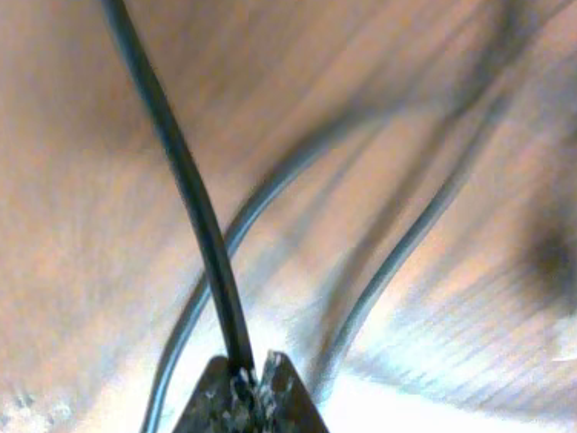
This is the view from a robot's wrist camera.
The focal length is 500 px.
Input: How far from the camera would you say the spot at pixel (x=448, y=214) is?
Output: It's roughly 0.152 m from the lens.
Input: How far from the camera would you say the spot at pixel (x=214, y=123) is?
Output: It's roughly 0.143 m from the lens.
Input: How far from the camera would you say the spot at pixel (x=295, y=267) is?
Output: It's roughly 0.151 m from the lens.
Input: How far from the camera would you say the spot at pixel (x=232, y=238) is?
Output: It's roughly 0.148 m from the lens.
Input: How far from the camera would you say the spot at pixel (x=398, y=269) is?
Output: It's roughly 0.153 m from the lens.
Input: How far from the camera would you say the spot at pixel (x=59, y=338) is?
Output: It's roughly 0.149 m from the lens.
